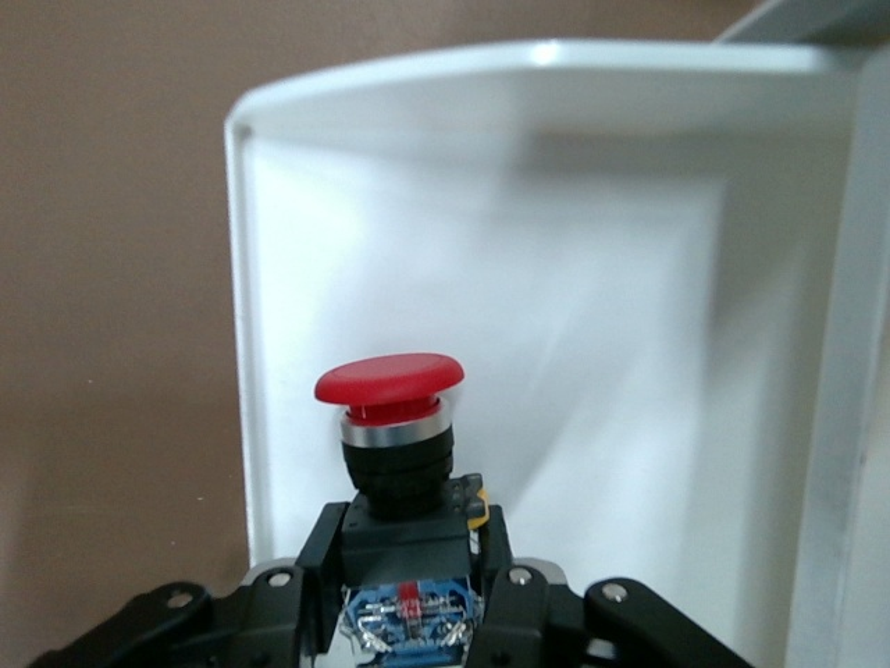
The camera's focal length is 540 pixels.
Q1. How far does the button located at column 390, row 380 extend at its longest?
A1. 0.038 meters

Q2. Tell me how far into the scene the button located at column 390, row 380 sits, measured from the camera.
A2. 0.132 meters

